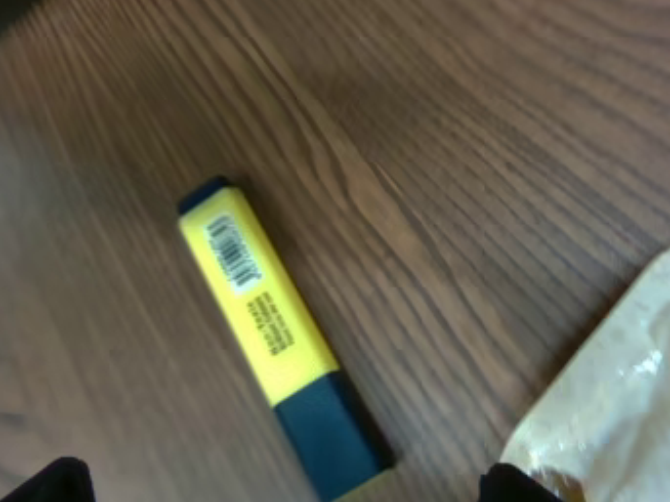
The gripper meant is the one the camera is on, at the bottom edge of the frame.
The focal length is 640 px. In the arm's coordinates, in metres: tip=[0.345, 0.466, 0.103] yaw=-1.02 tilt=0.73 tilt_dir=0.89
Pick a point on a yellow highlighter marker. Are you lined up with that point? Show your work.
Yellow highlighter marker: at (342, 452)
Going straight down, the gripper lands at: (388, 458)
Gap right in the picture ≈ -0.012 m
Gap up in the picture ≈ 0.001 m
Picture right, in the arm's axes = (cos(yaw), sin(yaw)) = (cos(-1.02), sin(-1.02)) = (0.523, -0.852)
Picture up, in the arm's axes = (-sin(yaw), cos(yaw)) = (0.852, 0.523)
Move = gap right · picture right + gap up · picture up = -0.012 · (0.523, -0.852) + 0.001 · (0.852, 0.523) = (-0.005, 0.011) m
Goal = tip + move = (0.345, 0.466) + (-0.005, 0.011) = (0.340, 0.477) m
Distance to move = √((-0.005)² + 0.011²) = 0.012 m
Lined up (within 0.02 m)? 0.012 < 0.02, so yes
